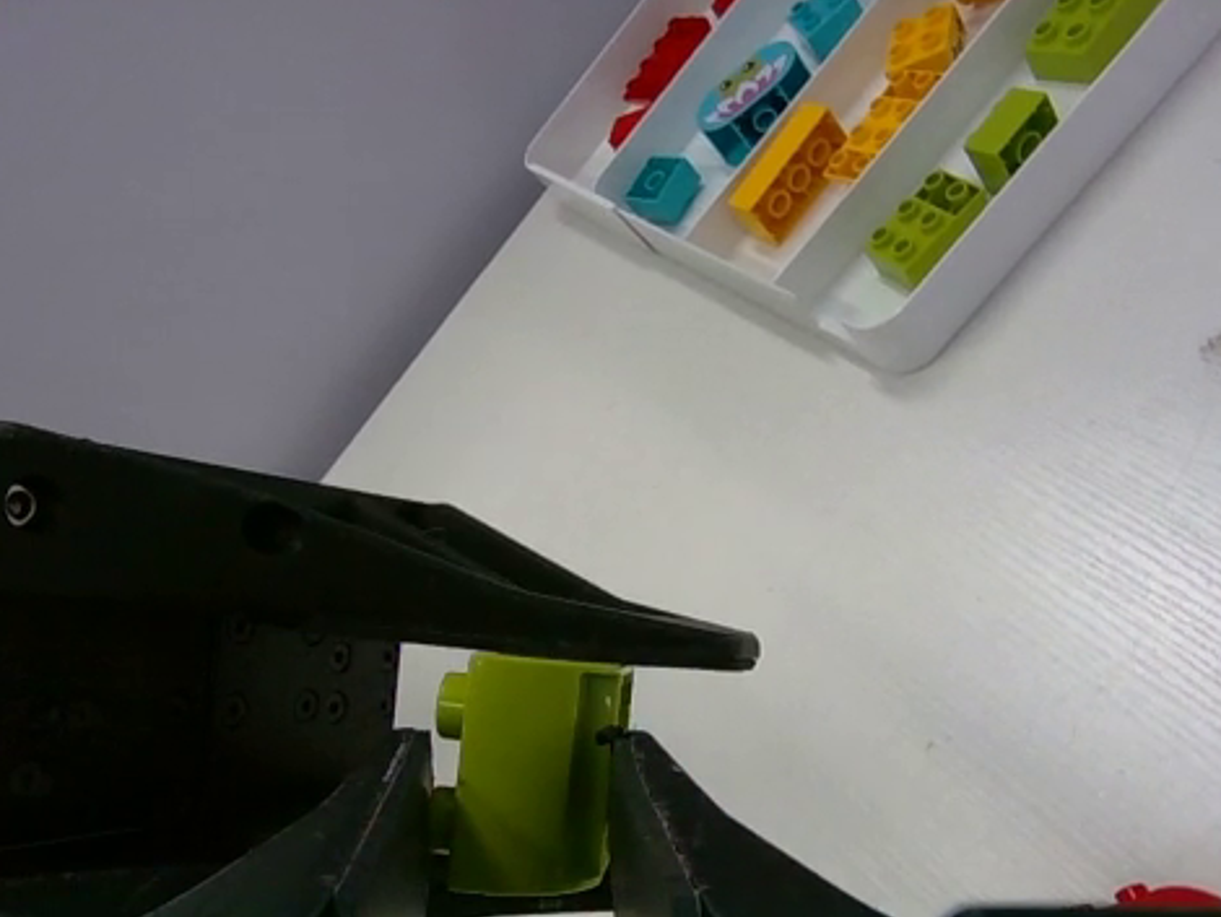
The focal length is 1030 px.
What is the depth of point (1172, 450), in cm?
36.1
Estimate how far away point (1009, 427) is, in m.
0.41
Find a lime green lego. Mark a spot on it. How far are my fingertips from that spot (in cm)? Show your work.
Where the fingertips would meet: at (518, 750), depth ≈ 14.9 cm
Lime green lego: at (536, 767), depth ≈ 13.6 cm
Ahead = object depth - fingertip depth = 13.6 - 14.9 = -1.3 cm
Right of the fingertips ≈ 0.2 cm
Down from the fingertips ≈ 0.1 cm
Straight-line distance = √(ahead² + right² + down²) = √((-1.3)² + 0.2² + 0.1²) = 1.3 cm
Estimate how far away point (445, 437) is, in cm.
68.4
